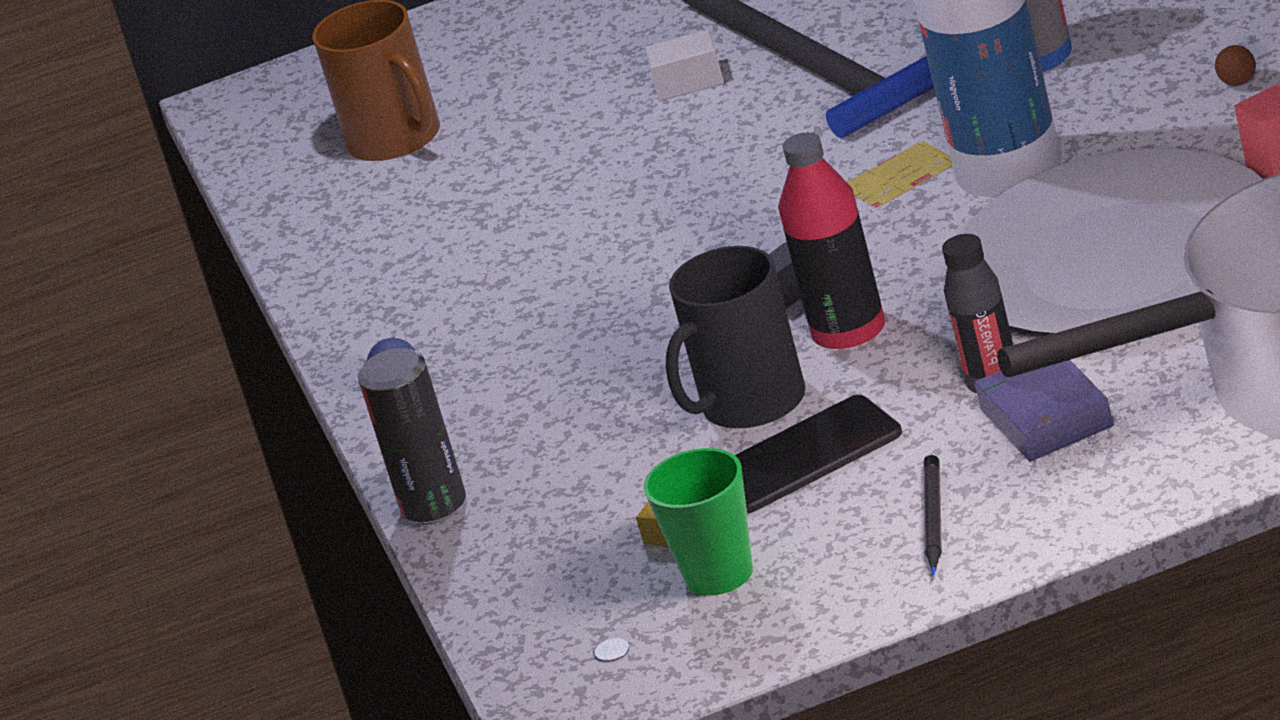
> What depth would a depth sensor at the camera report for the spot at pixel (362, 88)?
14.1 feet
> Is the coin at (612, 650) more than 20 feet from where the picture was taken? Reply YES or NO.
NO
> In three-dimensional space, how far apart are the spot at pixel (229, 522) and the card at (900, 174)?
5.3 feet
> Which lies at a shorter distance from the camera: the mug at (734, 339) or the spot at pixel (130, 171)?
the mug at (734, 339)
